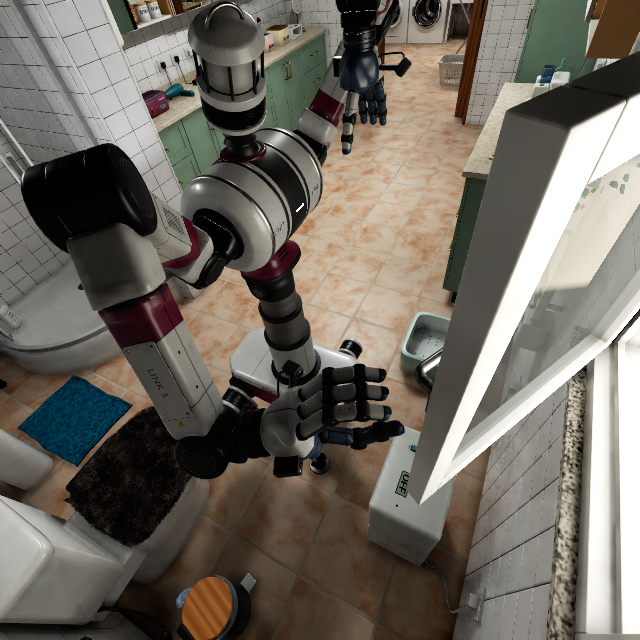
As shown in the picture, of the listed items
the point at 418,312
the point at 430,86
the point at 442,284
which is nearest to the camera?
the point at 418,312

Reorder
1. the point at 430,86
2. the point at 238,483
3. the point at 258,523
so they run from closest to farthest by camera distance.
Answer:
1. the point at 258,523
2. the point at 238,483
3. the point at 430,86

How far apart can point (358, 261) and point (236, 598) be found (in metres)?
2.06

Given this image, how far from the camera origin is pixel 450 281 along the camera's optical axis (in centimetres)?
218.1

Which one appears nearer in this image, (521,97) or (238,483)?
(238,483)

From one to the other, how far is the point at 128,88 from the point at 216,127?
146.1cm

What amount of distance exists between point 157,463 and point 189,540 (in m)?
0.49

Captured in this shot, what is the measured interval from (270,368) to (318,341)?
31.30 inches

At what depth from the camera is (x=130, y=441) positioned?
1388 mm

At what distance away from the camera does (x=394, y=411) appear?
184.8cm

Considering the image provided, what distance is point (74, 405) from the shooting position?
2.06 m

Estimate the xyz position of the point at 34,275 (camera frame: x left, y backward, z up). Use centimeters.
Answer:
(196.6, -247.7, 30.6)

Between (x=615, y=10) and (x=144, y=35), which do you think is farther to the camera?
(x=144, y=35)

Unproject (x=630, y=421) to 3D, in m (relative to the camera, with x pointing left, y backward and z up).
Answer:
(-0.592, -0.686, -0.194)

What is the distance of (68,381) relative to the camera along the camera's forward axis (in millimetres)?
2171

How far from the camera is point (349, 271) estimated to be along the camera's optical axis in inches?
101.59

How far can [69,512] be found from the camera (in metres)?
1.68

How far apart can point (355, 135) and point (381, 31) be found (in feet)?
11.56

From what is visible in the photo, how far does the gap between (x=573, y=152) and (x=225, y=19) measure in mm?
613

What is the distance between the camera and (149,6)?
101.22 inches

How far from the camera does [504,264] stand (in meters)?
0.22

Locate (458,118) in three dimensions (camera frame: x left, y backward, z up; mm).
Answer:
(-1572, -4083, 2287)

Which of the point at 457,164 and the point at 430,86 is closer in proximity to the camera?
the point at 457,164
